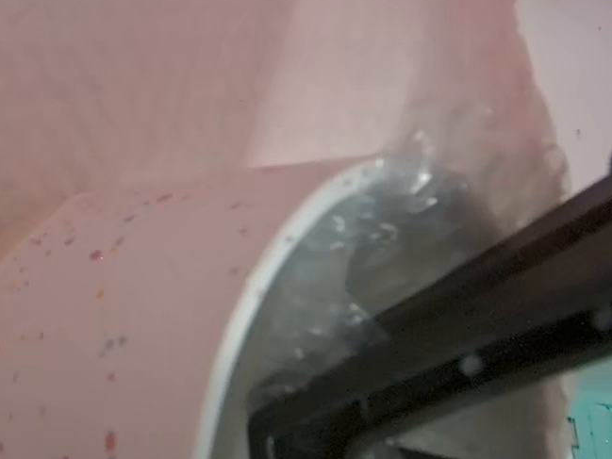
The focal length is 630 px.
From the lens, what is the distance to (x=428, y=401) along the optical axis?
0.096m

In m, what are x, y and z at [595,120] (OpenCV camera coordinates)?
(0.153, -0.059, 0.450)

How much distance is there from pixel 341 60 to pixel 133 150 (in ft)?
0.347

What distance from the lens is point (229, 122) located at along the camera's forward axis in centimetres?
20.4

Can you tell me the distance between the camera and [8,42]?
0.141 meters

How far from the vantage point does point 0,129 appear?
13.9 centimetres

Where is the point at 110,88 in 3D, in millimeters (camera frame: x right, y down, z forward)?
(-52, -36, 167)

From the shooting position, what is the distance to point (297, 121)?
0.757ft

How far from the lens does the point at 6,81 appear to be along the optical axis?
141 mm

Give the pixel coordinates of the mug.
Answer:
(79, 401)

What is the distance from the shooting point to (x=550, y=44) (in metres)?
0.402

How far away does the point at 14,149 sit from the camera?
14.2 centimetres
